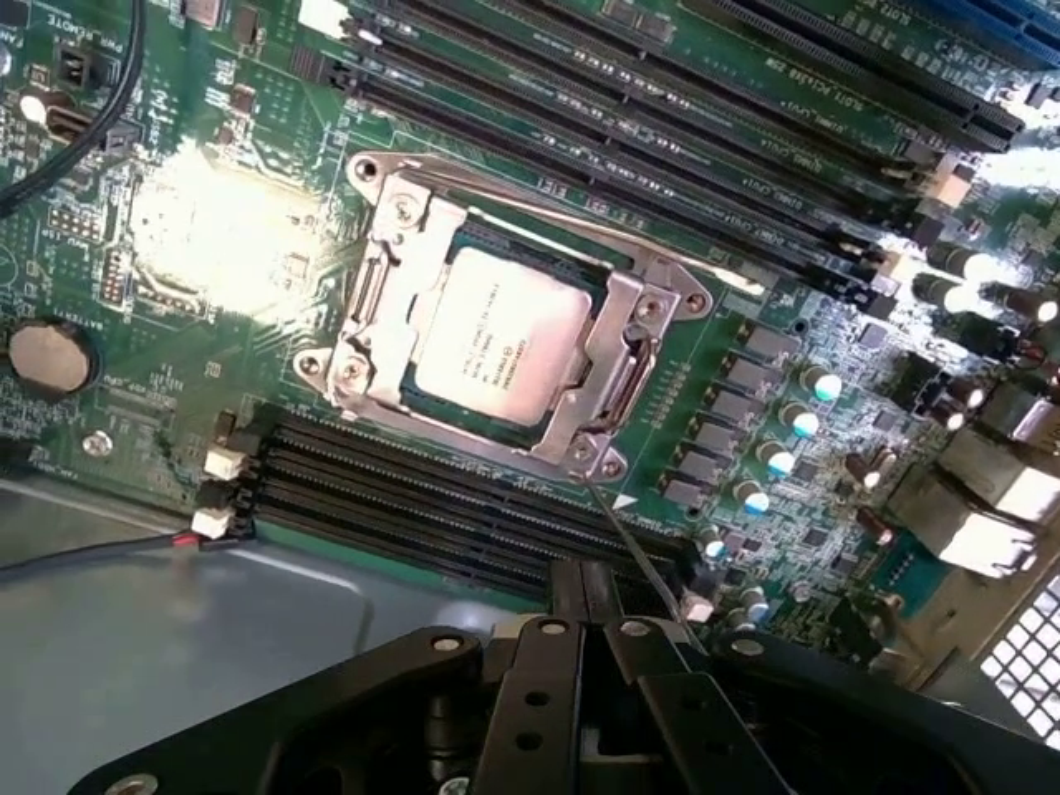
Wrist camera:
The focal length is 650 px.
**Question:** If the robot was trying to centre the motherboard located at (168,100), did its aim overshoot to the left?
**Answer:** No

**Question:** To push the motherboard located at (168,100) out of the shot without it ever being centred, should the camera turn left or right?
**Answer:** Right

